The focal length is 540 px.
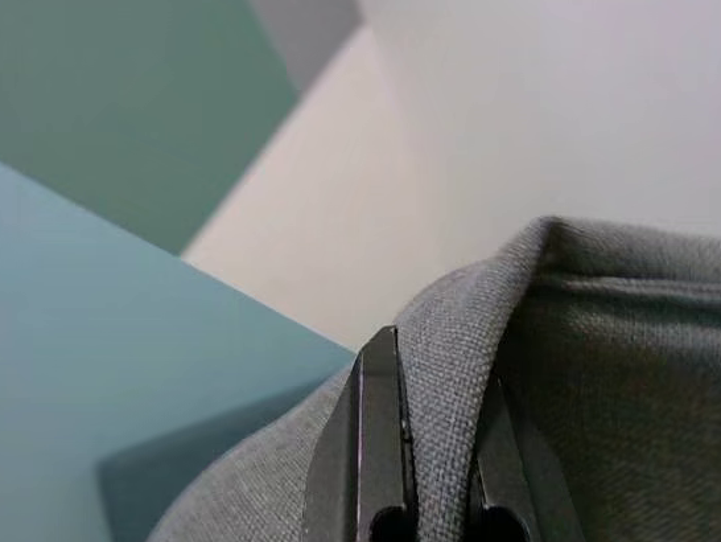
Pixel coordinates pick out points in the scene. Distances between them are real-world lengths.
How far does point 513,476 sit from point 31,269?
983 millimetres

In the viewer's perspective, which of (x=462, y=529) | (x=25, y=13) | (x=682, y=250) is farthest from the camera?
(x=25, y=13)

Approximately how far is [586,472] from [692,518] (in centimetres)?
1.7

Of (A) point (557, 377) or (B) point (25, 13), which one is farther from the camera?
(B) point (25, 13)

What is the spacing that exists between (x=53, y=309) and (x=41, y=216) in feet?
0.521

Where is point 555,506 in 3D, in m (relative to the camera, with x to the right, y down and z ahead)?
(0.024, 0.029, 0.065)

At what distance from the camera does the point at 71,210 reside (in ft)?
3.001

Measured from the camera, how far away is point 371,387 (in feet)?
0.273

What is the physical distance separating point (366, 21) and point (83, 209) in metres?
0.622

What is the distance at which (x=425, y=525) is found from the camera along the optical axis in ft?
0.218

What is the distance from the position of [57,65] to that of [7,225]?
0.887 feet

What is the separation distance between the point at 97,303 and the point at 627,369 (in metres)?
0.956

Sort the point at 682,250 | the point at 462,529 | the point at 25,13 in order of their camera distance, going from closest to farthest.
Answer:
the point at 462,529 < the point at 682,250 < the point at 25,13

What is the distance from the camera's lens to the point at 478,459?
0.071 meters

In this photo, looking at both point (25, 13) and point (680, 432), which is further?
point (25, 13)

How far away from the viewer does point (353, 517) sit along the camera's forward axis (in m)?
0.066

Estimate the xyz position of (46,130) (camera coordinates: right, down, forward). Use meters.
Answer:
(-0.517, -0.232, 0.890)

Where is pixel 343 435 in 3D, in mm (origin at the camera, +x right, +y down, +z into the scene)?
(-2, 24, 77)

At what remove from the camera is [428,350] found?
0.280 feet

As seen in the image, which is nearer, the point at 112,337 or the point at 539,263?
the point at 539,263

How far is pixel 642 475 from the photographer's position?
3.58 inches

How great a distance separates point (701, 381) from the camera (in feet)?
0.290

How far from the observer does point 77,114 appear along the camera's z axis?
35.36 inches
